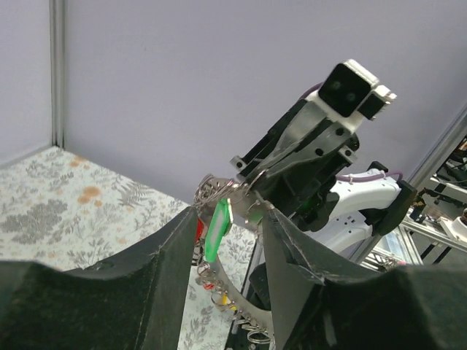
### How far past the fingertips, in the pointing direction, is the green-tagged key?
About 0.016 m.

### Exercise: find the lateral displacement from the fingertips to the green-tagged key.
0.004 m left.

